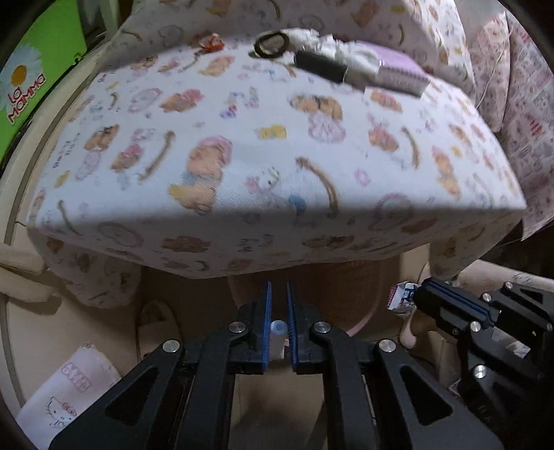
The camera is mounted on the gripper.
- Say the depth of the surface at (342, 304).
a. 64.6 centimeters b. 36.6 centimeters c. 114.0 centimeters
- b
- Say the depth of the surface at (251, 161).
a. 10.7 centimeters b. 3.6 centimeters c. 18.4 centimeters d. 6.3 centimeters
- a
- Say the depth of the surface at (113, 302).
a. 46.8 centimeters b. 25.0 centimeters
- b
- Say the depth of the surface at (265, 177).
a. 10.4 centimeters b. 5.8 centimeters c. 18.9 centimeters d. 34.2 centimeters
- a
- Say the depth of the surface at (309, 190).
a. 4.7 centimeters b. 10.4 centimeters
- b
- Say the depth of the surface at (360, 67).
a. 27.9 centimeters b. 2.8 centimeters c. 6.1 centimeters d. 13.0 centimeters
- d
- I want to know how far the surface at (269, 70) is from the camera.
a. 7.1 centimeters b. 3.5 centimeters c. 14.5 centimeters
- c
